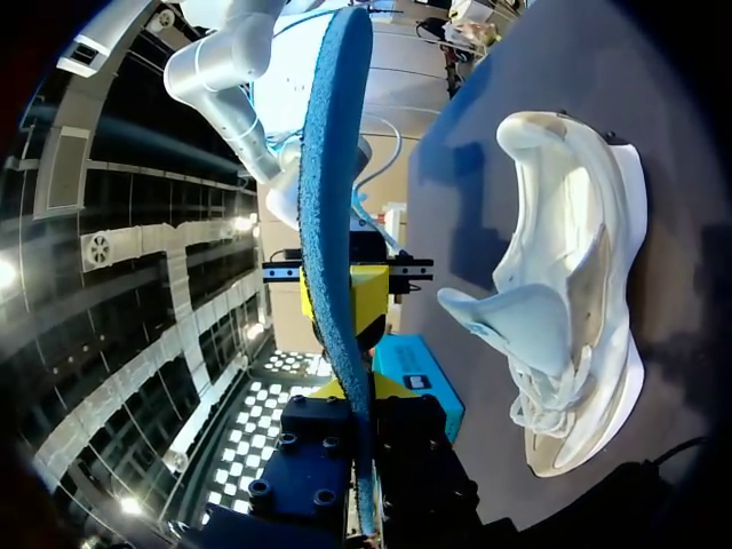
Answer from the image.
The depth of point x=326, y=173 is 5.0 cm.
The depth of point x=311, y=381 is 633.8 cm.
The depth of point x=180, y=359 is 403.4 cm.
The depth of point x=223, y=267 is 559.2 cm.
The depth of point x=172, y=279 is 388.1 cm.
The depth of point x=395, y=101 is 178.2 cm.
